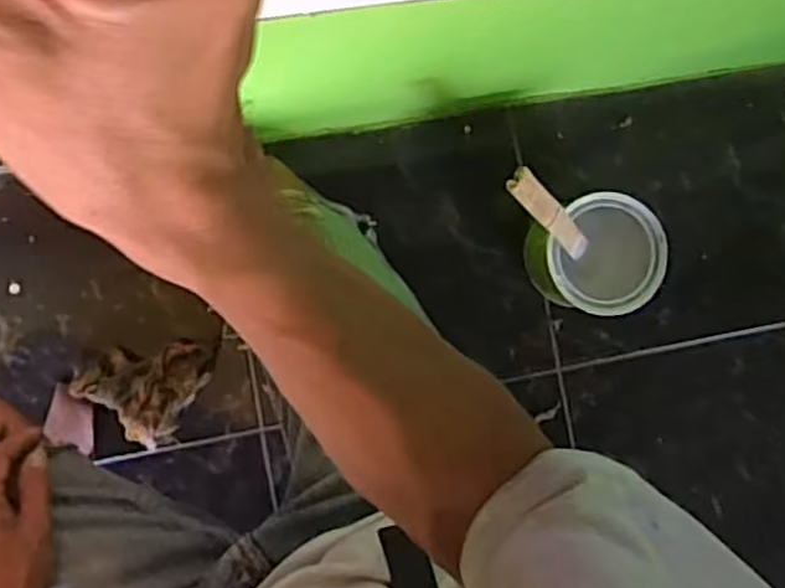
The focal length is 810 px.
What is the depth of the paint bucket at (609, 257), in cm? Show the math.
Edge pixels: (523, 255), (668, 255)
Physical size: about 13.5 cm
Apparent size = 668 - 523 = 145 px
Depth = focal length * physical size / apparent size = 810 * 13.5 / 145 = 75.4 cm
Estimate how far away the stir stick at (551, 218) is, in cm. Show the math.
Edge pixels: (513, 175), (584, 252)
Physical size: about 8.7 cm
Apparent size = sqrt((584 - 513)^2 + (252 - 175)^2) = 105 px
Depth = focal length * physical size / apparent size = 810 * 8.7 / 105 = 67.1 cm
